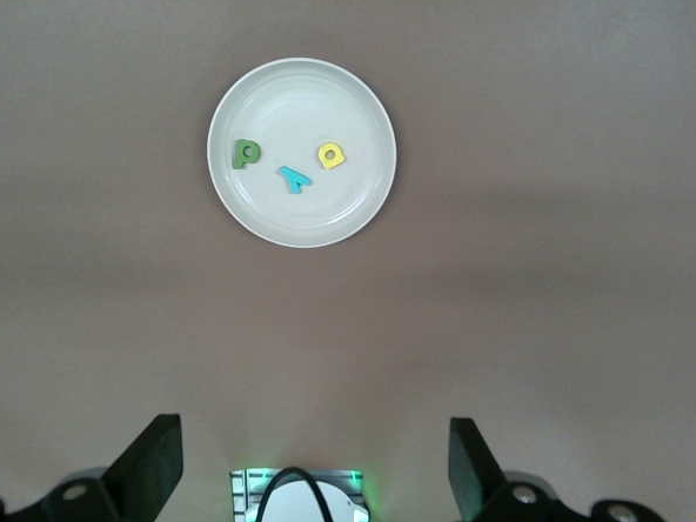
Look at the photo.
A string stretched from point 182,187 to point 656,223 would measure 56.2cm.
Depth-wise, of point 586,168 and point 327,437, the nearer is point 586,168.
From where the picture was taken, point 265,235 is about 51.4cm away.
Comparing point 534,415 and point 656,223, the more distant object is point 534,415.
Measured from the camera, point 539,194 is 52.6cm away.
Relative to the camera, point 182,187 sits at a depth of 51.3cm.
From point 586,168 to point 265,235 it is 37.4cm.
